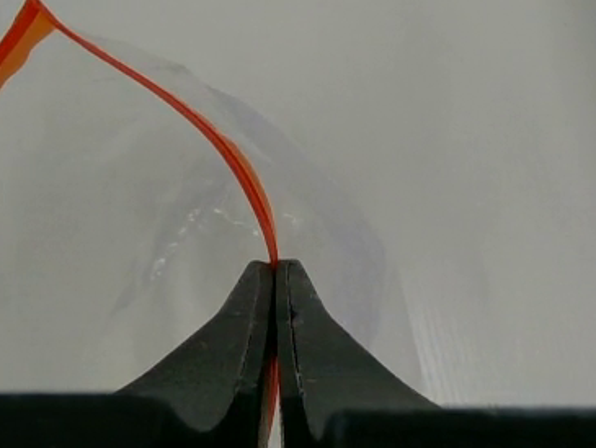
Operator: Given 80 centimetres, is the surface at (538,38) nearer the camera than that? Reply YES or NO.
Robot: YES
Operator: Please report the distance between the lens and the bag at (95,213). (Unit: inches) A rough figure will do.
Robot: 17 inches, roughly.
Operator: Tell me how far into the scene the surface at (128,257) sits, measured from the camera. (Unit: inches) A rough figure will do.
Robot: The depth is 16 inches.
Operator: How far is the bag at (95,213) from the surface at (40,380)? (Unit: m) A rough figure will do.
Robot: roughly 0.11 metres
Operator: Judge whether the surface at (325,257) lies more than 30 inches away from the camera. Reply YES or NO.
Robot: NO
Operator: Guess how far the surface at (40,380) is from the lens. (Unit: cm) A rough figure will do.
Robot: It's roughly 40 centimetres from the lens.
